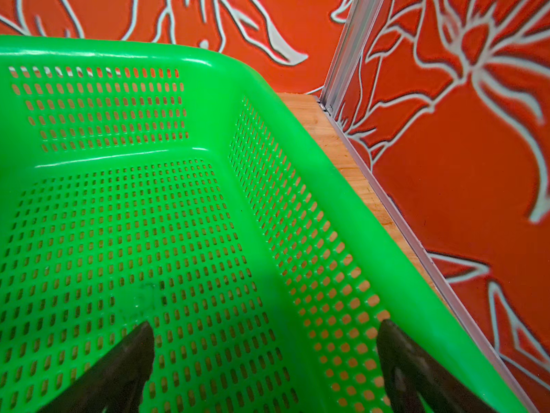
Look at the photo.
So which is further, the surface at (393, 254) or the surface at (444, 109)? surface at (444, 109)
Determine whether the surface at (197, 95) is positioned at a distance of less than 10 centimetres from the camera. No
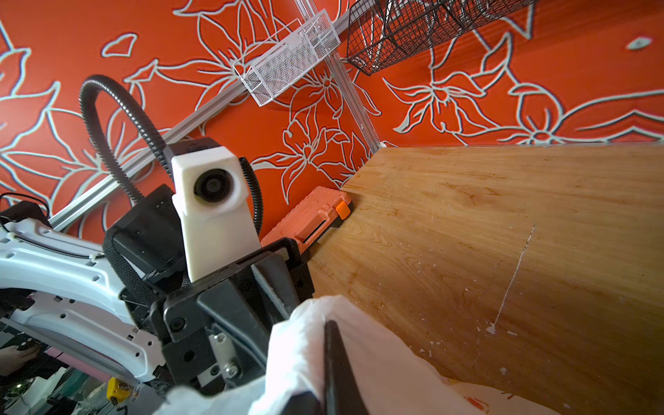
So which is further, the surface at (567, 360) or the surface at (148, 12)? surface at (148, 12)
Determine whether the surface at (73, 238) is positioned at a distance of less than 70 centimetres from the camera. Yes
